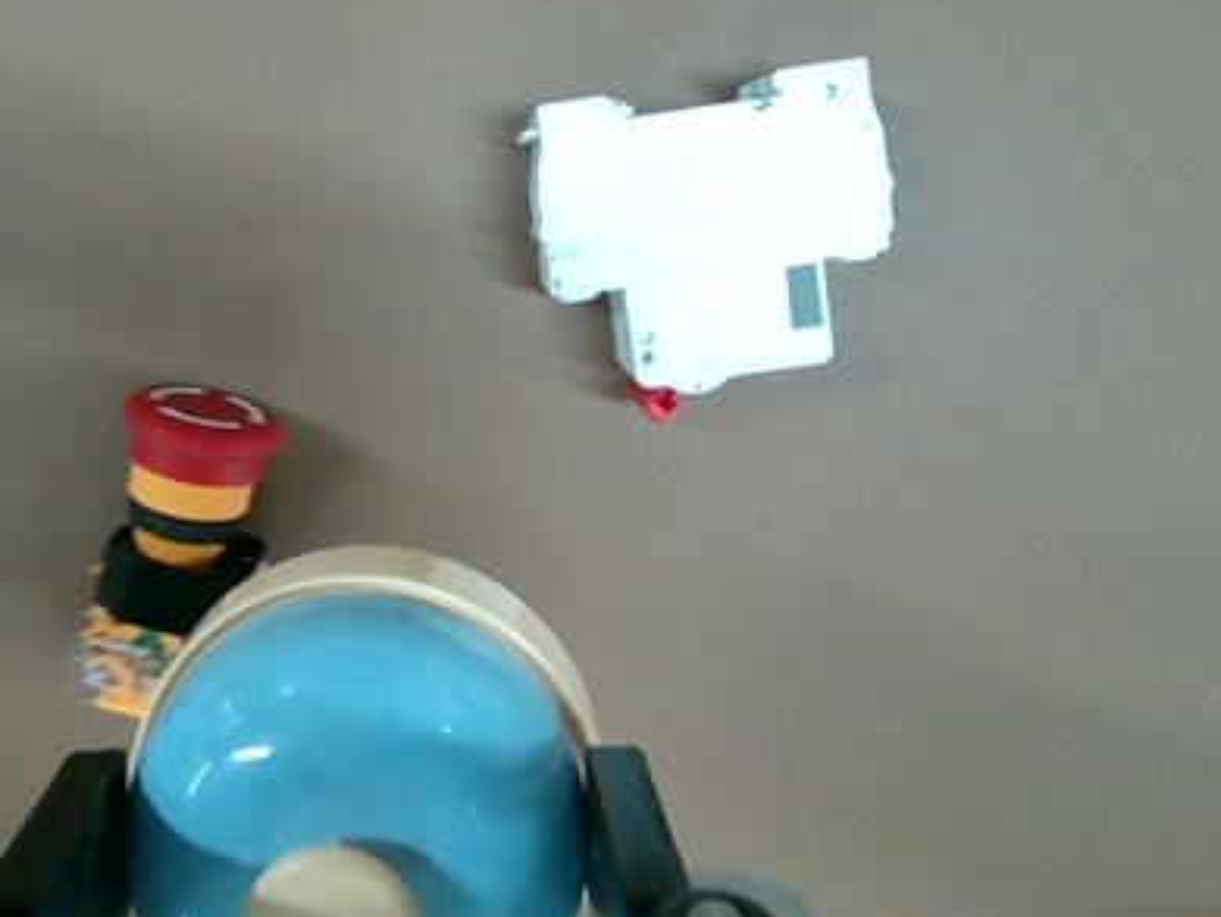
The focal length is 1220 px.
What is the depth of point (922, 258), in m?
0.302
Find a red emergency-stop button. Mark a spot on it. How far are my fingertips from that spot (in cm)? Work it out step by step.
Where the fingertips would meet: pixel (352, 802), depth ≈ 16.4 cm
Red emergency-stop button: pixel (208, 436), depth ≈ 27.9 cm
Forward = object depth − fingertip depth = 27.9 − 16.4 = 11.5 cm
Right of the fingertips ≈ -4.1 cm
Down from the fingertips ≈ -4.2 cm
Total distance = √(forward² + right² + down²) = √(11.5² + (-4.1)² + (-4.2)²) = 12.9 cm
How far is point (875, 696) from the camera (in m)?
0.316
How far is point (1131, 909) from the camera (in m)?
0.322
